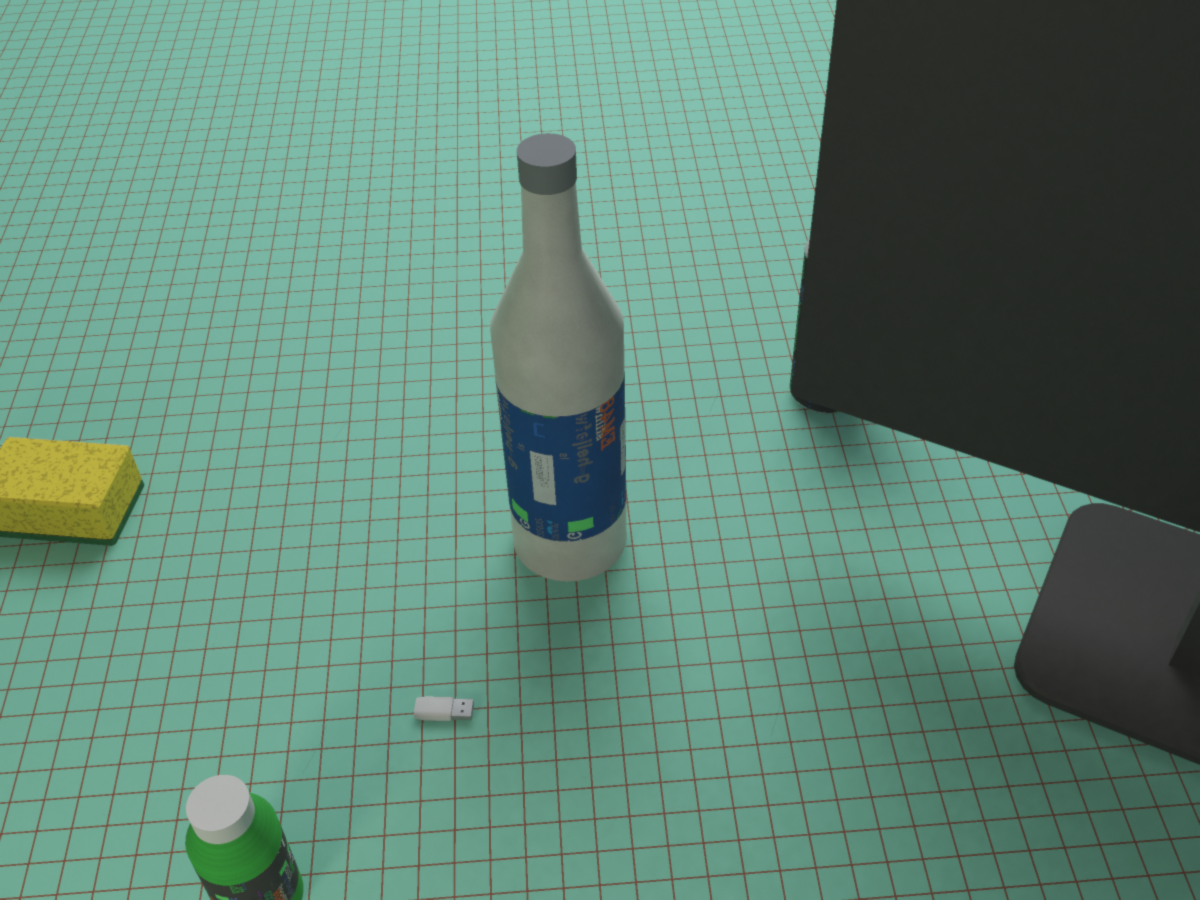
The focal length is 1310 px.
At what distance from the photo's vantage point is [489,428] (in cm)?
94.7

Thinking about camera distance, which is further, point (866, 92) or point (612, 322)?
point (612, 322)

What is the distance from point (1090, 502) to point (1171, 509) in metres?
0.148

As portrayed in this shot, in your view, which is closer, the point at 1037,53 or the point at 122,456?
the point at 1037,53

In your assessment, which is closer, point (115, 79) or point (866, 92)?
point (866, 92)

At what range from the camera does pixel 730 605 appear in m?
0.831

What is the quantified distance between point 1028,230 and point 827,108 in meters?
0.120

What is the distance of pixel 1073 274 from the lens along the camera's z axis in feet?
2.195

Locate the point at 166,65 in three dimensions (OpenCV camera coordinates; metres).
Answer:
(-0.438, -0.388, 1.320)

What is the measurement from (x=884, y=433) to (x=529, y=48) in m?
0.621

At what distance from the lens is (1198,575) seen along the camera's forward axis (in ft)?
2.712

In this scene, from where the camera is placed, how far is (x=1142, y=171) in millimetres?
615

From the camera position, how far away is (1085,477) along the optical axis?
2.467 ft

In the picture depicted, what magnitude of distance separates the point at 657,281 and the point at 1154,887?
576mm

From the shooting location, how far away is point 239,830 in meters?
0.631

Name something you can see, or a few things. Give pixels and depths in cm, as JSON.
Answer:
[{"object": "sponge", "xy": [66, 490], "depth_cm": 85.9}]

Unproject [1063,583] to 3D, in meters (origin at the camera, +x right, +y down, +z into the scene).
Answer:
(0.293, 0.084, 0.825)

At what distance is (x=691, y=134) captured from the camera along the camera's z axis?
1209mm
